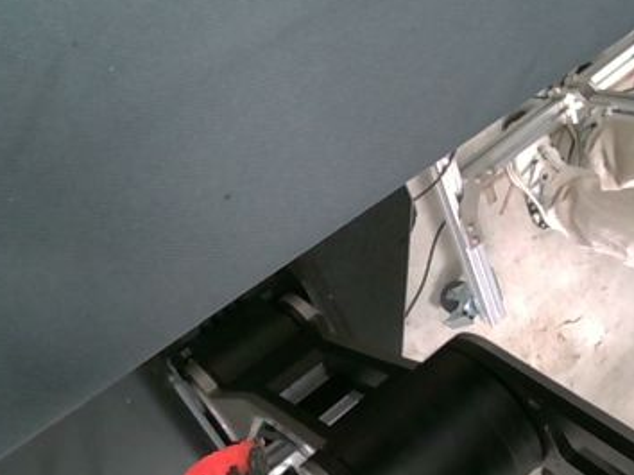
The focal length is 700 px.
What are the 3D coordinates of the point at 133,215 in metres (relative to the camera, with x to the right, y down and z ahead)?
(-0.047, -0.005, 0.191)

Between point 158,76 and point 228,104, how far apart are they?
0.77 inches

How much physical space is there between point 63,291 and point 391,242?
0.780 metres

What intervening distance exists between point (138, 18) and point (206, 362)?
0.684 metres

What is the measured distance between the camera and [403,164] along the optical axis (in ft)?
0.758

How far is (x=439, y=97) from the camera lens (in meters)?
0.232

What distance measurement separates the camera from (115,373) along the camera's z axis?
7.79 inches

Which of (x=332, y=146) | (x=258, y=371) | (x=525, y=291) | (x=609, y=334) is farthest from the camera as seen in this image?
(x=609, y=334)

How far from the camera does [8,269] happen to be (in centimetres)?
17.9

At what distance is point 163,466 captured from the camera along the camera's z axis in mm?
861

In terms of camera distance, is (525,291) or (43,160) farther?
(525,291)

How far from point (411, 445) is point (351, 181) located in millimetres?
311

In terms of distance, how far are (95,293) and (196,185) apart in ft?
0.126

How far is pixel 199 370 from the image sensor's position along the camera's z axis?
83.6cm

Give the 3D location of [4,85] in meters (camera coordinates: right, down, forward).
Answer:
(-0.069, -0.033, 0.171)

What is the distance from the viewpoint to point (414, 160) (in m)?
0.233

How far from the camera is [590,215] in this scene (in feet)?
4.274

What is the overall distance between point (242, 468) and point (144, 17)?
0.421ft

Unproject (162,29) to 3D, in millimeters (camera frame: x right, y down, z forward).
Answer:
(-37, -51, 185)

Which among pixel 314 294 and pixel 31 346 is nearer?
pixel 31 346

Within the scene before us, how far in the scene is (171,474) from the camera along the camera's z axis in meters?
0.866

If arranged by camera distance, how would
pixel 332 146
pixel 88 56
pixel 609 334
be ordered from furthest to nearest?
pixel 609 334, pixel 332 146, pixel 88 56

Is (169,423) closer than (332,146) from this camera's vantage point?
No
